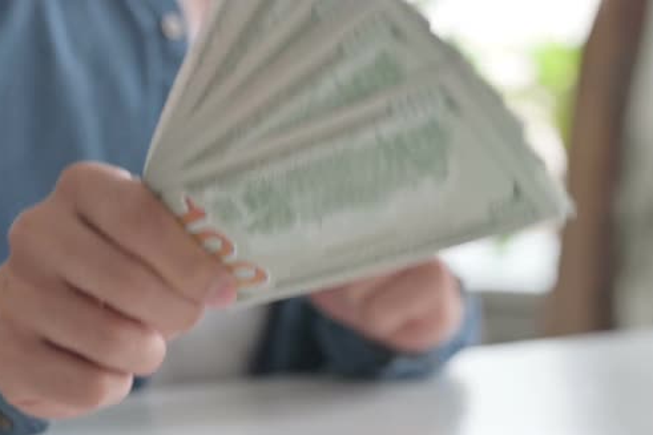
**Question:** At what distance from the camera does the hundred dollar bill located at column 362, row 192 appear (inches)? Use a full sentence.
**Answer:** The scene depth at the hundred dollar bill located at column 362, row 192 is 20.4 in.

